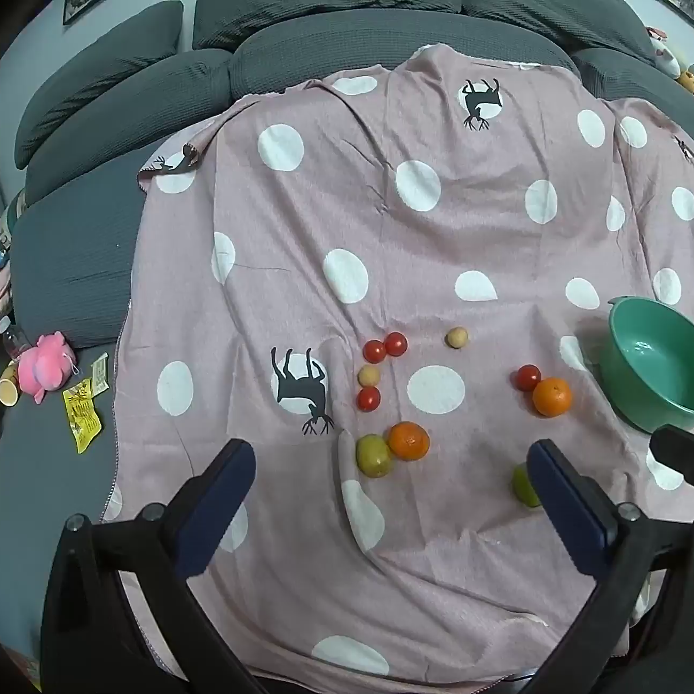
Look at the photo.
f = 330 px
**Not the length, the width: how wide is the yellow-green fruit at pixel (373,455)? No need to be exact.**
Roughly 0.03 m.

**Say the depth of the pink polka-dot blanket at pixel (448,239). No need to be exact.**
Roughly 0.44 m.

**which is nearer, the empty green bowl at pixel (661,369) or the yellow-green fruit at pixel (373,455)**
The yellow-green fruit.

